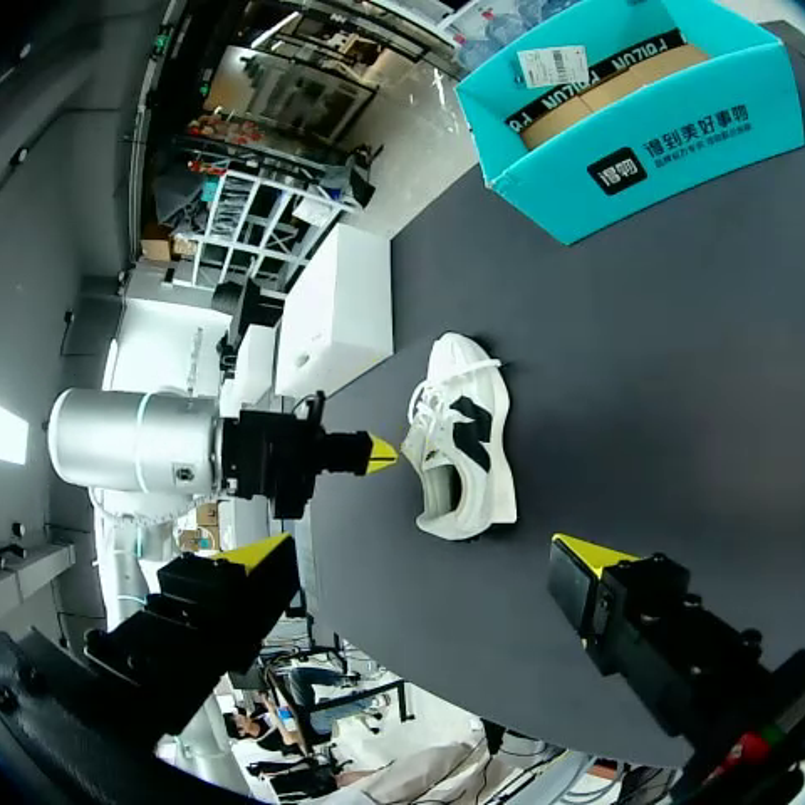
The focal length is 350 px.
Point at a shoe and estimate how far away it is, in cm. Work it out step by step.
Pixel: (457, 411)
Edge pixels: (449, 334), (462, 538)
Size in the image = √((462 - 449)² + (538 - 334)²) = 204 px
Real size ≈ 27.9 cm
Depth = focal length · real size / size in the image = 350 · 27.9 / 204 = 47.9 cm
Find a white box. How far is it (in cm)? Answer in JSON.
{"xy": [337, 309], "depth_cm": 63.3}
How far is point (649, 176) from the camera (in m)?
0.259
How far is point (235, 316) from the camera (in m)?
3.543
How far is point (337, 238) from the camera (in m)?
0.678
